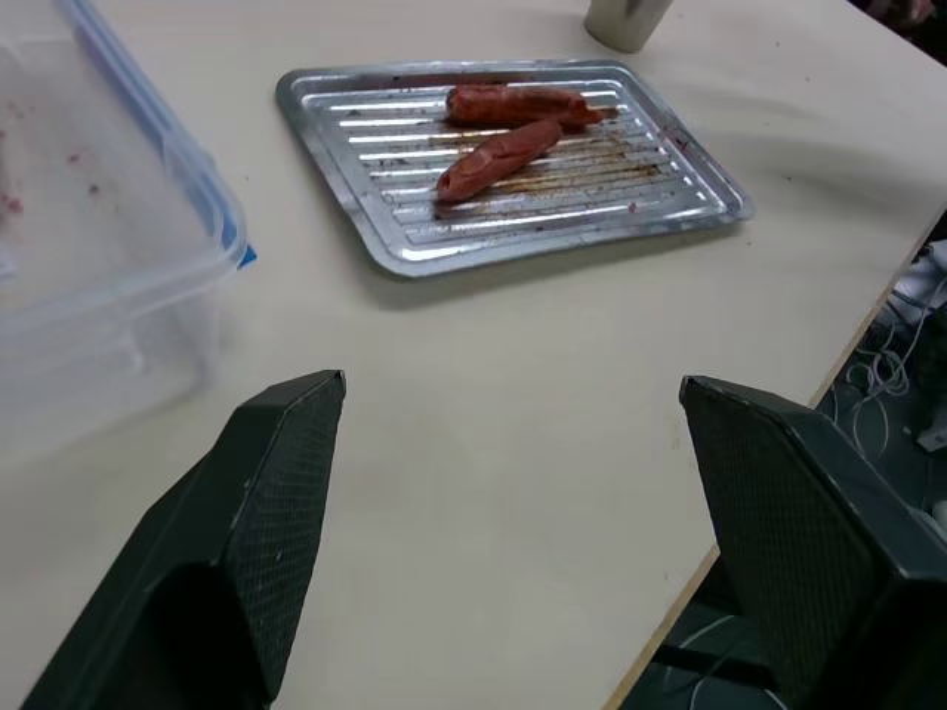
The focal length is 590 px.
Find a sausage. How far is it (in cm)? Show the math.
Position in the image: (505, 154)
Endpoints: (486, 140), (506, 175)
Size in the image = √((506 - 486)² + (175 - 140)²) = 40 px
True size ≈ 1.8 cm
Depth = focal length · true size / size in the image = 590 · 1.8 / 40 = 26.6 cm
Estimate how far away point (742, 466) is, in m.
0.080
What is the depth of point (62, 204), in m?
0.193
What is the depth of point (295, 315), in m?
0.201
